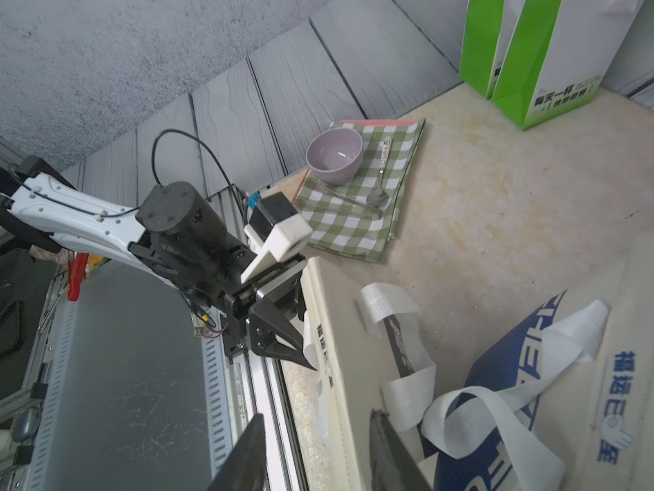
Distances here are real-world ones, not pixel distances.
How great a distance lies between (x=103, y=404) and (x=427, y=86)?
906 mm

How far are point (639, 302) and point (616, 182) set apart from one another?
0.39 m

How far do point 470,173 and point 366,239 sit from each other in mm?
212

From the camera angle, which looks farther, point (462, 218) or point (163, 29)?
point (163, 29)

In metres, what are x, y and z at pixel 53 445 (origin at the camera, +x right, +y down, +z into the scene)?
(-0.507, 0.345, 0.475)

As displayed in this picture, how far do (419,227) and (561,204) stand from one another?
20.1cm

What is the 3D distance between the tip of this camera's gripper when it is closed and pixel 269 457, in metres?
0.36

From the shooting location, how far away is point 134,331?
551 millimetres

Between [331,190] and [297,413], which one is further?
[331,190]

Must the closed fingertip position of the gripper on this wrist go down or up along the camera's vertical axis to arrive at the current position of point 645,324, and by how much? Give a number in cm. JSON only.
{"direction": "up", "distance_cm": 2.0}

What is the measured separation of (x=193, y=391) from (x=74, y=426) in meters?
0.26

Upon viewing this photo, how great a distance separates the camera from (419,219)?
0.48 metres

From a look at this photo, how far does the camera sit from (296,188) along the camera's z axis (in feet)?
2.01

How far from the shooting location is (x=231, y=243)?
304mm

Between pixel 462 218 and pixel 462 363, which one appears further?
pixel 462 218

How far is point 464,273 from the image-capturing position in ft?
1.36

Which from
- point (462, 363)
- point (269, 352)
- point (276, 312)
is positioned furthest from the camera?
point (462, 363)

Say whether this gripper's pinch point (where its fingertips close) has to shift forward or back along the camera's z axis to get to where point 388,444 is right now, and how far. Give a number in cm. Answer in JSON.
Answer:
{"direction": "back", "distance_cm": 1.8}

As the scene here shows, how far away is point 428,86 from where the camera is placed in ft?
2.14

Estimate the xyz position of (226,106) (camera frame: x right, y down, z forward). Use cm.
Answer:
(-21.4, -27.2, 59.2)

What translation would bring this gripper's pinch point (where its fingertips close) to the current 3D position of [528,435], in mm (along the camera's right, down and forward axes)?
(104, 34, 45)

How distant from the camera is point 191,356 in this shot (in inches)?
19.02

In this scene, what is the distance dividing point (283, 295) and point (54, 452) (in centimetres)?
58.3

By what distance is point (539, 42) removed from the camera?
423 millimetres

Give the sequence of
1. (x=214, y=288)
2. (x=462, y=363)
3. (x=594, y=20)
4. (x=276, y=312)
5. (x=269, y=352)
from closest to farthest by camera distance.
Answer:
(x=276, y=312)
(x=269, y=352)
(x=214, y=288)
(x=462, y=363)
(x=594, y=20)

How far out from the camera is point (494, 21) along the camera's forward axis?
481 millimetres

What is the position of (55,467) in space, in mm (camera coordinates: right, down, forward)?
(-483, 366, 453)
